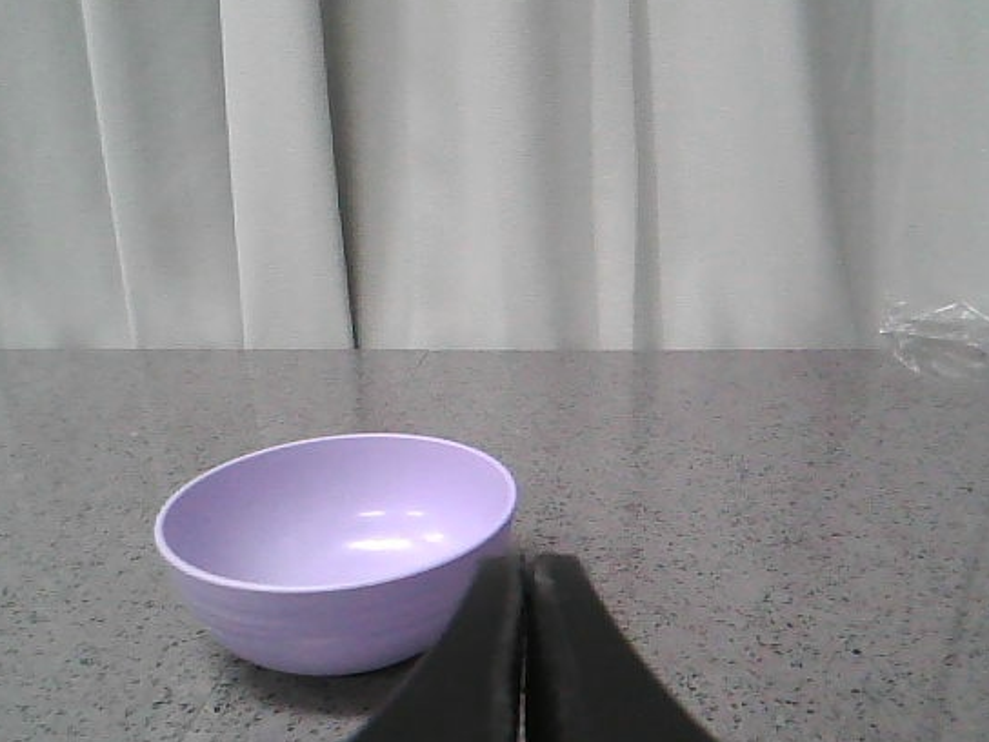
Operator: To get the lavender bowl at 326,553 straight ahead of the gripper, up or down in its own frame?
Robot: Down.
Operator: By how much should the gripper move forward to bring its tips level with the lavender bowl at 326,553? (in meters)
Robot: 0.231 m.
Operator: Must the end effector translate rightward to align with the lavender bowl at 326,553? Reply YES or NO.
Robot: NO
